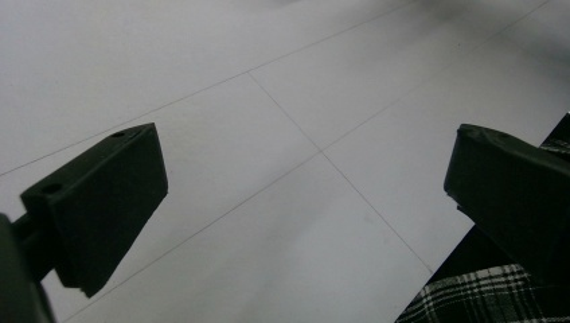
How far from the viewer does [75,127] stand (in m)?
0.19

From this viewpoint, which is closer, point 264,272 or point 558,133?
point 264,272

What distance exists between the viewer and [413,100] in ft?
0.86

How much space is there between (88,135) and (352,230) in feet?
0.60

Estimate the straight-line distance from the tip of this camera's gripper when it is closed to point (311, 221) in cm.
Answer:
9.1

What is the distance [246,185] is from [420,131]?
153 millimetres

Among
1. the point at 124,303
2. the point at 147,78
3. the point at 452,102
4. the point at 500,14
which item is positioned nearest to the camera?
the point at 124,303

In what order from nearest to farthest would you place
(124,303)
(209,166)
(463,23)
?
(124,303) → (209,166) → (463,23)

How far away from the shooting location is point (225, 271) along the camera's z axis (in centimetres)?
16.3

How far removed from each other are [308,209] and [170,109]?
122mm

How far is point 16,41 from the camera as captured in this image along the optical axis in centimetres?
21.6

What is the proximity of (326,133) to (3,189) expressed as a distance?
203 millimetres

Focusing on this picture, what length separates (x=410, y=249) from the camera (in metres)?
0.19

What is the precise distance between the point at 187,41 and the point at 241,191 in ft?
0.48

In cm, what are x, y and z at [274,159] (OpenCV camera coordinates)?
(-0.7, -0.2, 20.5)

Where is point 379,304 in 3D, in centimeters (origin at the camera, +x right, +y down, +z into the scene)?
(5.5, 8.3, 16.9)

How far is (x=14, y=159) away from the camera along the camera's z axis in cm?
17.2

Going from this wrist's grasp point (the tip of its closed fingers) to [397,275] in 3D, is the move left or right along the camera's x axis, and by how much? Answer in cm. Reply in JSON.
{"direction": "right", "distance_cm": 6.4}

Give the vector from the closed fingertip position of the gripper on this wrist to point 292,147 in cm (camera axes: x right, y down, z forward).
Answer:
(0.1, -0.6, 10.5)

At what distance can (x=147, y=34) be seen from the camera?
24.4 cm

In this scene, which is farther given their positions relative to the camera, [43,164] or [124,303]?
[43,164]

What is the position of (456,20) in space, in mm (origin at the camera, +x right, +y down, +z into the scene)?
(202, -167, 342)

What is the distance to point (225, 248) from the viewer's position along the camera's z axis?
169 millimetres

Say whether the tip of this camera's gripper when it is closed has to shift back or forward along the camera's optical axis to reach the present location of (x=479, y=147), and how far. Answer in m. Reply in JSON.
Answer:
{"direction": "back", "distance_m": 0.028}

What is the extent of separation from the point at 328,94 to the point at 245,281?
0.525 ft

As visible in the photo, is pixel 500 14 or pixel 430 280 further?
pixel 500 14

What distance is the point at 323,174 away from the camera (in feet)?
0.68
